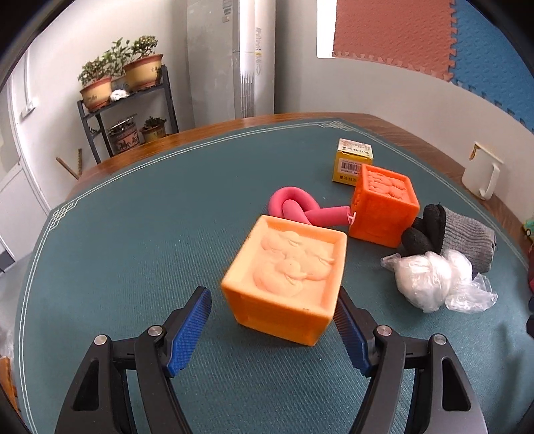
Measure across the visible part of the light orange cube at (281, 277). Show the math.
Real span: about 5.4 cm
Opposite edges: (231, 265), (338, 292)
Span in the image = sqrt((338 - 231)^2 + (292 - 265)^2) = 110 px
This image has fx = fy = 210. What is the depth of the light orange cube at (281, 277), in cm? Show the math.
Depth = focal length * real span / span in the image = 210 * 5.4 / 110 = 10.3 cm
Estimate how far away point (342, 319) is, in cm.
9.0
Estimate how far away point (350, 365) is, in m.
0.106
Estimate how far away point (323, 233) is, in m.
0.112
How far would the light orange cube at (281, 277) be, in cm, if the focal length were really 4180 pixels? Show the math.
Depth = focal length * real span / span in the image = 4180 * 5.4 / 110 = 205.2 cm
